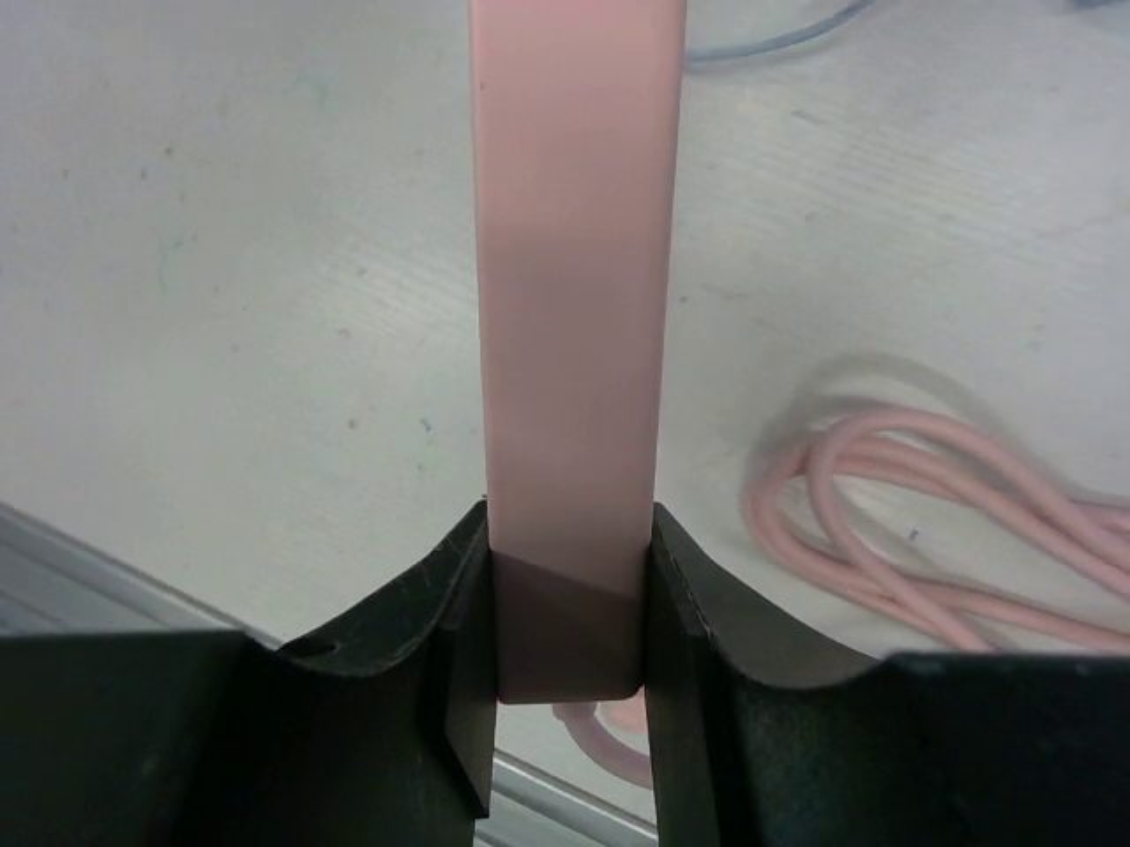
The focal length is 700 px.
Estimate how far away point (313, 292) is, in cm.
26.1
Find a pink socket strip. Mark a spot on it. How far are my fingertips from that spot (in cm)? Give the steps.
Where the fingertips would meet: pixel (572, 518), depth: about 14.9 cm
Pink socket strip: pixel (578, 78), depth: about 8.7 cm
Forward = object depth - fingertip depth = 8.7 - 14.9 = -6.2 cm
Right of the fingertips: about 0.1 cm
Down from the fingertips: about -6.3 cm
Distance = sqrt(forward^2 + right^2 + down^2) = sqrt((-6.2)^2 + 0.1^2 + (-6.3)^2) = 8.8 cm
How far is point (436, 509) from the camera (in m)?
0.27
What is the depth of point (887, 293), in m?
0.22
